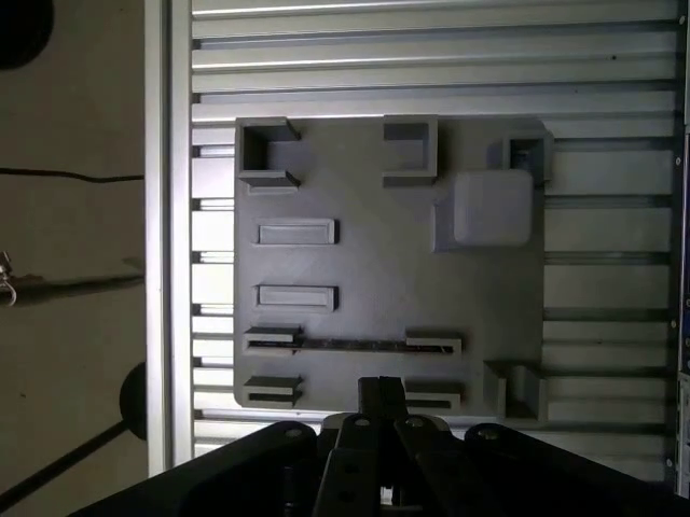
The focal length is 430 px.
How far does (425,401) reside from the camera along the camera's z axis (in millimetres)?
281

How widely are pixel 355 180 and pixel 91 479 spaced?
4.445 ft

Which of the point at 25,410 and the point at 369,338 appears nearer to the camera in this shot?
the point at 369,338

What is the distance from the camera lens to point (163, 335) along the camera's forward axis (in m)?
0.32

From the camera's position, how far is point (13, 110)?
1199mm

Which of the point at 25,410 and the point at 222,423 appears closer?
the point at 222,423

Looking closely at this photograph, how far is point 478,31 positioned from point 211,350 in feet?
0.98

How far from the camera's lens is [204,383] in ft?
1.05

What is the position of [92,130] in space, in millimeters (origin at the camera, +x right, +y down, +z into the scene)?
(-705, -368, 1173)

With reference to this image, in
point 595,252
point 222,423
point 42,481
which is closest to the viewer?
point 595,252

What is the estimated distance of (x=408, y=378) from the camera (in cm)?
29.9

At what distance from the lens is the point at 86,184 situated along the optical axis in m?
1.18

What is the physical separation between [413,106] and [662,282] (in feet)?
0.69

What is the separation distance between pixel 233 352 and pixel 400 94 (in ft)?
0.74

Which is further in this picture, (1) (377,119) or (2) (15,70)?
(2) (15,70)

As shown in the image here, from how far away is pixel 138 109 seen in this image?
1155mm

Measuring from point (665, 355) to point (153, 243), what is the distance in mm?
375

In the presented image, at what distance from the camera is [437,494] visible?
8.1 centimetres

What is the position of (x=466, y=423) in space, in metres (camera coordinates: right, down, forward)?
(0.086, 0.115, 0.303)

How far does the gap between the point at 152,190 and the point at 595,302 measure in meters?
0.33

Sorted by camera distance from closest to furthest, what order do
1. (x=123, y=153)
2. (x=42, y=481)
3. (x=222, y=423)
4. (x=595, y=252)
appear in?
(x=595, y=252) → (x=222, y=423) → (x=42, y=481) → (x=123, y=153)

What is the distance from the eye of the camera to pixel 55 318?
120.3 cm

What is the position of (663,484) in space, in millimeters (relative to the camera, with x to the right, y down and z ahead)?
(219, 152, 290)
